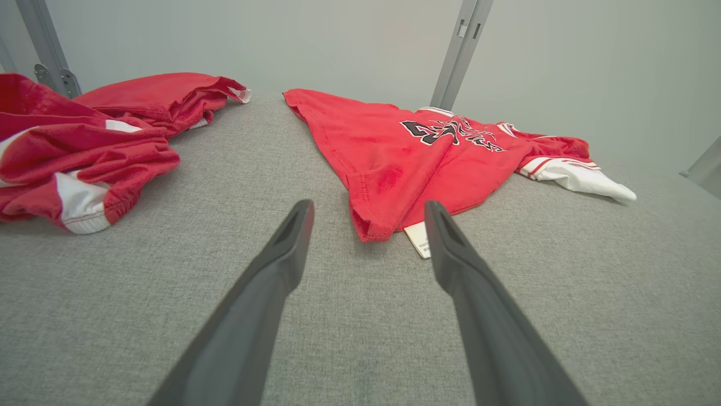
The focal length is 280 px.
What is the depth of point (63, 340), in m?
0.138
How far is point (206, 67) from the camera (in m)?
0.692
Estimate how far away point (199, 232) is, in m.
0.199
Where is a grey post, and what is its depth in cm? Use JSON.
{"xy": [459, 51], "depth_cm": 70.3}
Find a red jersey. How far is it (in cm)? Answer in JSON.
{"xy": [395, 158], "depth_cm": 29.2}
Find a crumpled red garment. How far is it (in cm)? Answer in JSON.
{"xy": [84, 146], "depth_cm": 18.4}
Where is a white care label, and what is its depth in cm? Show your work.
Pixel: (416, 237)
Edges: (413, 224), (422, 258)
Size in the image = sqrt((422 - 413)^2 + (258 - 224)^2) = 35 px
Physical size: about 3.0 cm
Distance from the camera = focal length * physical size / size in the image = 280 * 3.0 / 35 = 24.0 cm
